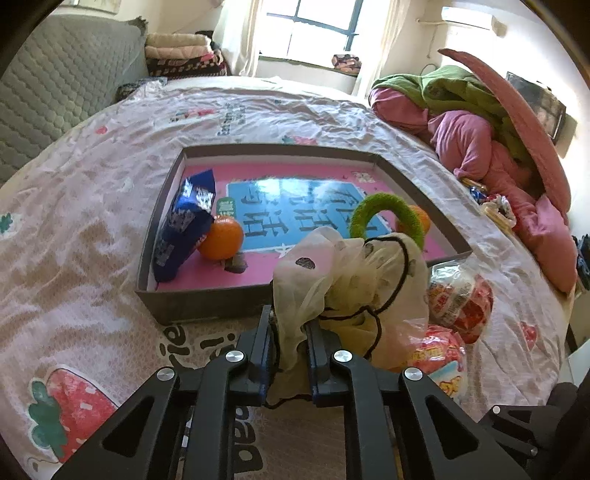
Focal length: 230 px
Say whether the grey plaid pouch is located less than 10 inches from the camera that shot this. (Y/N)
Can't see any grey plaid pouch
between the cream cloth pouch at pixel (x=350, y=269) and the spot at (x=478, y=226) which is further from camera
The spot at (x=478, y=226)
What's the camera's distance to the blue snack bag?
5.1 inches
